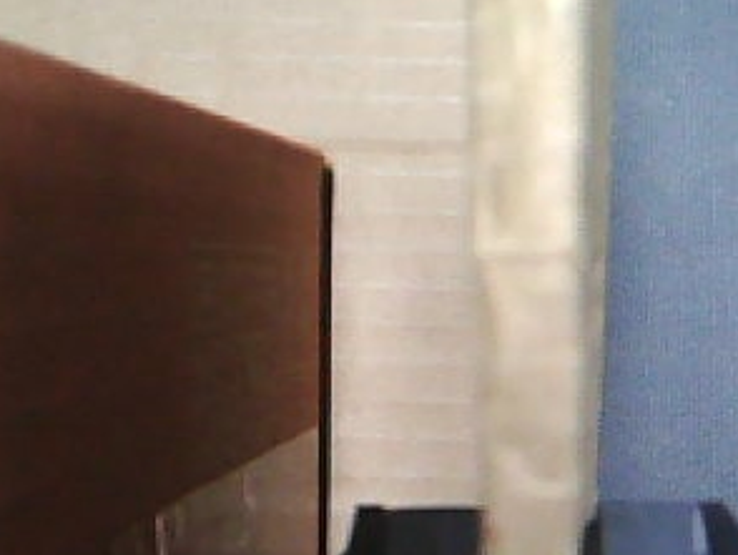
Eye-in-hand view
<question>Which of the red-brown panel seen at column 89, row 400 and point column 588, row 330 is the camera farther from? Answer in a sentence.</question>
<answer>Depth comparison of the red-brown panel seen at column 89, row 400 and point column 588, row 330: the farther is the red-brown panel seen at column 89, row 400.</answer>
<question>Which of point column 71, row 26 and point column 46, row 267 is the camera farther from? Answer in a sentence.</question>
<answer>Depth comparison of point column 71, row 26 and point column 46, row 267: the farther is point column 71, row 26.</answer>
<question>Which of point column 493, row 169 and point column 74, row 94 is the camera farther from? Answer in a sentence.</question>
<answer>Depth comparison of point column 493, row 169 and point column 74, row 94: the farther is point column 74, row 94.</answer>
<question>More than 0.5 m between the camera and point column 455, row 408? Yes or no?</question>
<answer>No.</answer>
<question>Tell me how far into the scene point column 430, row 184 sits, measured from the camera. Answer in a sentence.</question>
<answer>From where the picture was taken, point column 430, row 184 is about 0.274 m away.</answer>
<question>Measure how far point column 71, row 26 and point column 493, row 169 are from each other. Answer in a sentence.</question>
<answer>The real-world distance between point column 71, row 26 and point column 493, row 169 is approximately 0.221 m.</answer>
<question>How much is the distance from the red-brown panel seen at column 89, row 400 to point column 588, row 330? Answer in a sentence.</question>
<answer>Going straight from the red-brown panel seen at column 89, row 400 to point column 588, row 330 covers 0.064 m.</answer>
